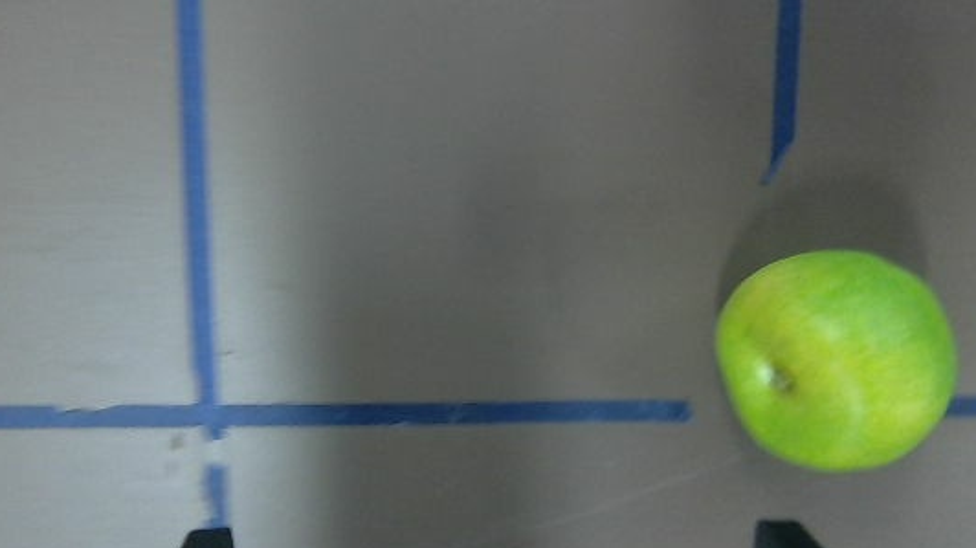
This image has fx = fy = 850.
Should the hand be moved left or right to match up with the apple? Answer in JSON.
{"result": "right"}
How far does the arm still need to advance before the fingertips are even with the apple, in millimeters? Answer in JSON.
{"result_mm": 151}
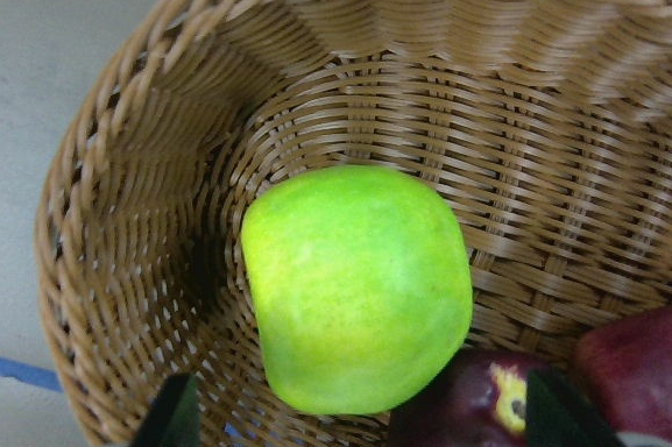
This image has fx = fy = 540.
Should the hand be moved left or right to match up with the basket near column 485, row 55? Answer in JSON.
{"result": "right"}
How far does the arm still need to advance before the fingertips are even with the apple near column 355, row 256, in millimeters? Answer in JSON.
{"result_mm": 8}
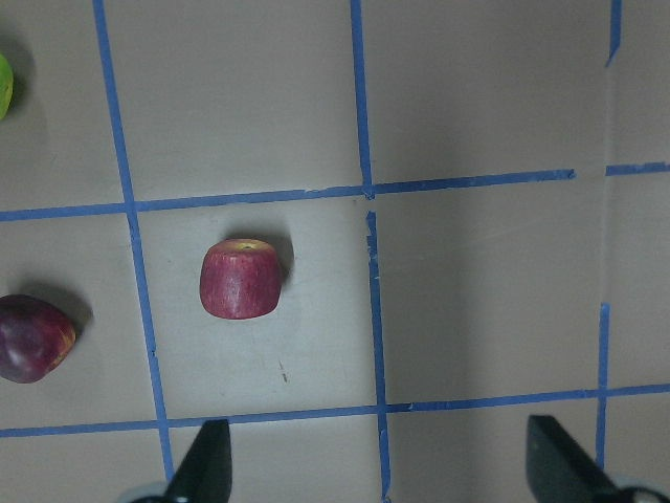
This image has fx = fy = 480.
Should the hand be moved left or right to match up with the apple near column 241, row 277? Answer in JSON.
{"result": "left"}
How far does the arm still need to advance before the fingertips are even with the apple near column 241, row 277, in millimeters? Answer in JSON.
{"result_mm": 281}
